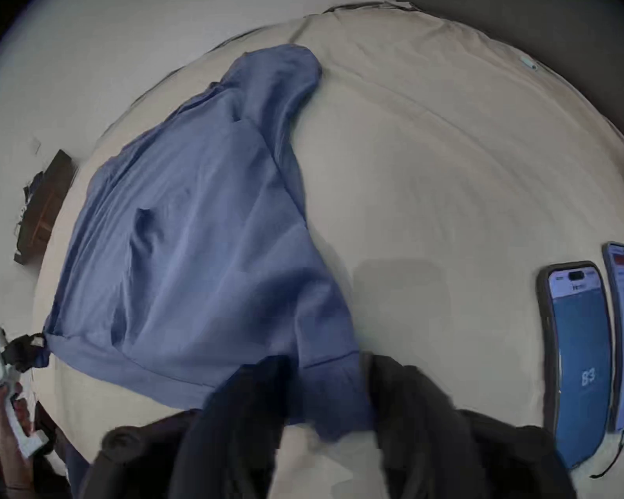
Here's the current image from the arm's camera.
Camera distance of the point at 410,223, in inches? 5.1in
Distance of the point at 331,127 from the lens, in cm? 18.3cm
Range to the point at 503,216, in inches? 4.5in
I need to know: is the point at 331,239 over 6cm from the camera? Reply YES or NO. YES
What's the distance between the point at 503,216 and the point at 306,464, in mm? 214mm
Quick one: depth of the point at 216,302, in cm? 13.5cm
